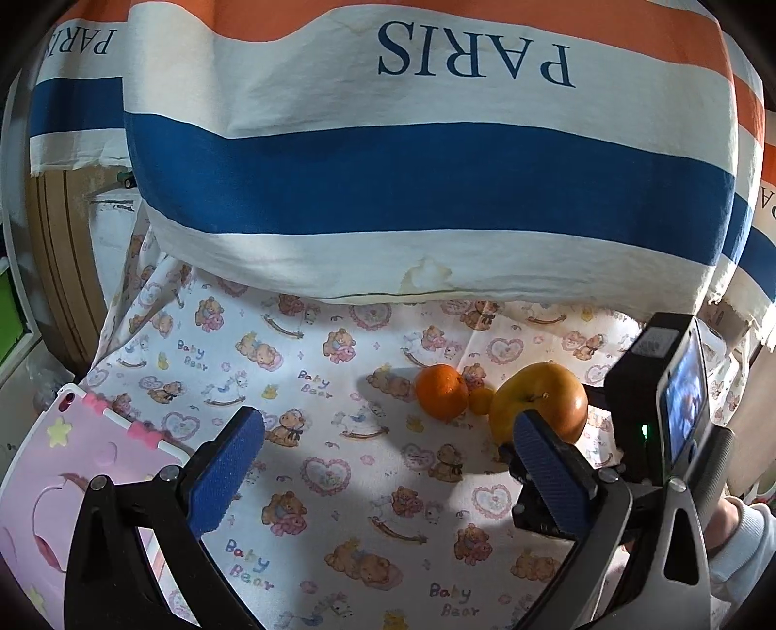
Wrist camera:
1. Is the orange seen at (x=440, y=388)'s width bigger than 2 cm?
yes
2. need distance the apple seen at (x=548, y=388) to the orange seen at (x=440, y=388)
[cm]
8.9
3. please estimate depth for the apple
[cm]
20.0
